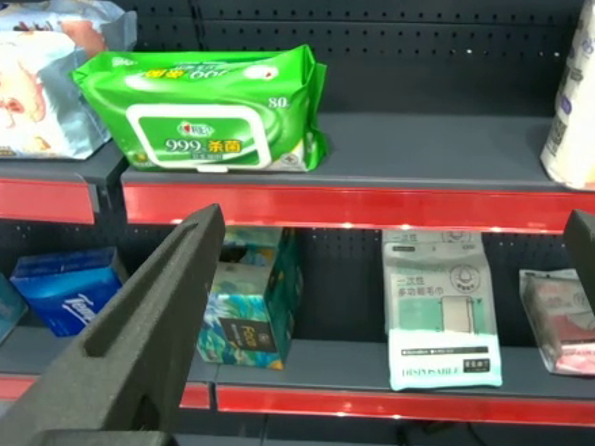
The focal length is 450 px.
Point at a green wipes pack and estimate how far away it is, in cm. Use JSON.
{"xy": [206, 111], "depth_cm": 36.8}
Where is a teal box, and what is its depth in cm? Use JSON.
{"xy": [254, 296], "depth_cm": 58.1}
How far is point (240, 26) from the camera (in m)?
0.60
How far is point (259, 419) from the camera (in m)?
0.98
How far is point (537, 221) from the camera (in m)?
0.43
